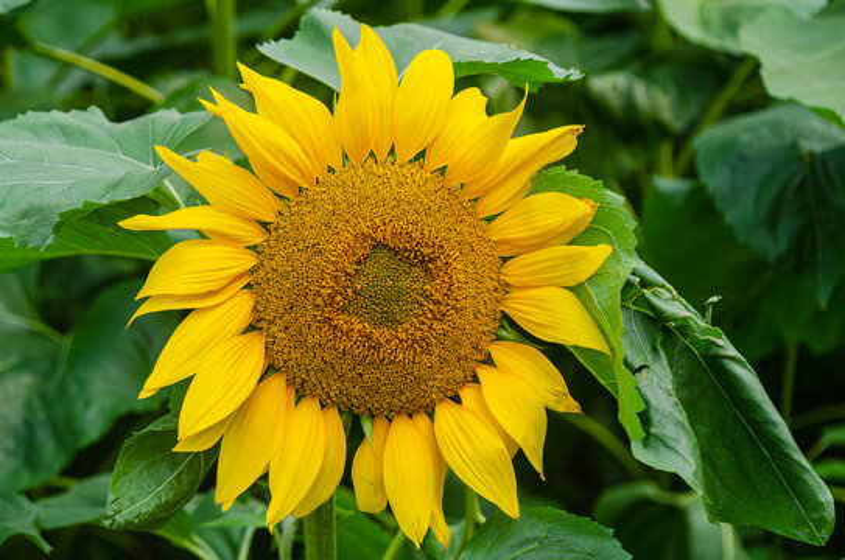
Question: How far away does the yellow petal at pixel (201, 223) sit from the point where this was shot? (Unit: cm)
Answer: roughly 58.7 cm

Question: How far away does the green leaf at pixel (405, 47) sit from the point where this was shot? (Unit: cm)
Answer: roughly 70.6 cm

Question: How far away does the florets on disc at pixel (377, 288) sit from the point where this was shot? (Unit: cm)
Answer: roughly 60.7 cm

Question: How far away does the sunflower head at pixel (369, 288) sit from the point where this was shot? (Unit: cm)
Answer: roughly 60.5 cm

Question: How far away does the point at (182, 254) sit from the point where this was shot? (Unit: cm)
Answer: roughly 59.0 cm

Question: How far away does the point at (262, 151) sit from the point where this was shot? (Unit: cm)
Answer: roughly 59.1 cm

